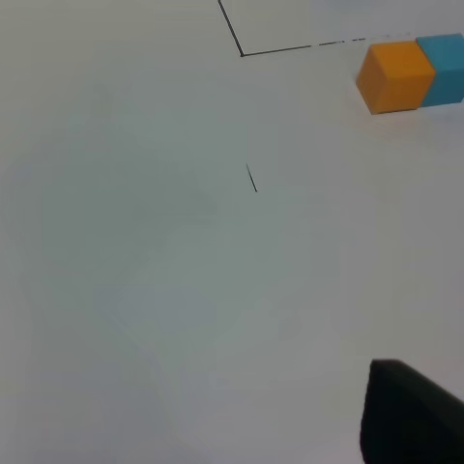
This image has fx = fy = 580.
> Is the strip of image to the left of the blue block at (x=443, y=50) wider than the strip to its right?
Yes.
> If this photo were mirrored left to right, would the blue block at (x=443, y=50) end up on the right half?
No.
